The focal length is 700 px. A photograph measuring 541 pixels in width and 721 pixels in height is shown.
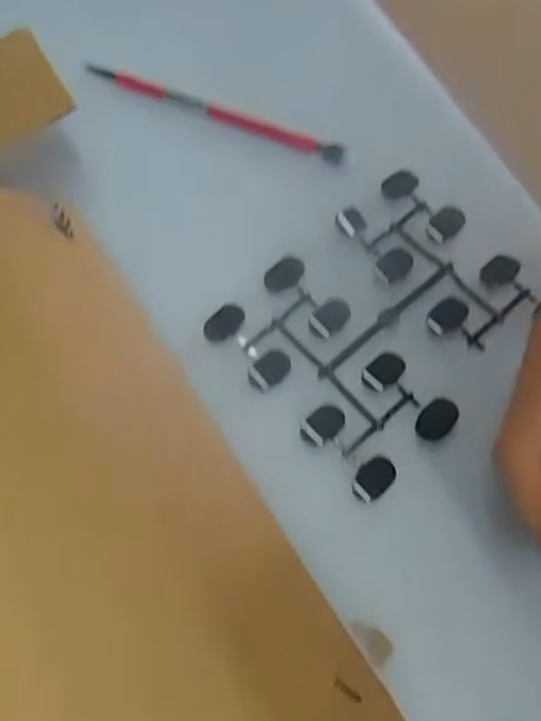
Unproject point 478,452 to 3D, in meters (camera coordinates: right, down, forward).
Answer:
(0.081, 0.036, 0.280)

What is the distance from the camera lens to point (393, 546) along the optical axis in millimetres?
271

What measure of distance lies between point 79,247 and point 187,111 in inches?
3.65

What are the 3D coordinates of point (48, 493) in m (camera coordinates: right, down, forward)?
(-0.096, 0.058, 0.304)

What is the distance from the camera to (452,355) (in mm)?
295

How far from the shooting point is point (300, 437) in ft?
0.93

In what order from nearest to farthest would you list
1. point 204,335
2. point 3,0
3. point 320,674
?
point 320,674
point 204,335
point 3,0

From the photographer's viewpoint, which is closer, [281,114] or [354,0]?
[354,0]

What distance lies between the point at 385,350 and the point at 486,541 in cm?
8.4

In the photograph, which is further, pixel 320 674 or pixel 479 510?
pixel 479 510

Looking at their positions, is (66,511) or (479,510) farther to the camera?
(66,511)

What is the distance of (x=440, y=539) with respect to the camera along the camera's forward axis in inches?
10.78

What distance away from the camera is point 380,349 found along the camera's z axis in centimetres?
29.5

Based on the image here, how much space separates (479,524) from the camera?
27.8cm

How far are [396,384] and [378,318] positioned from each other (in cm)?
3.1

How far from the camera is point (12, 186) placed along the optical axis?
297 mm

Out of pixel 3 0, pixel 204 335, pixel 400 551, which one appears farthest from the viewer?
pixel 3 0

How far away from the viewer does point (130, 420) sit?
30.9 centimetres

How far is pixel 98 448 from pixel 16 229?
0.328 ft

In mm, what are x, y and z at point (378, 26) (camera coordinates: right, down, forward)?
(61, -189, 394)

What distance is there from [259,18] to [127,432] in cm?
21.9

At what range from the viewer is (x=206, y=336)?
30.0cm

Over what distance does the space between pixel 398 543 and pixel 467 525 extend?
1.13 inches
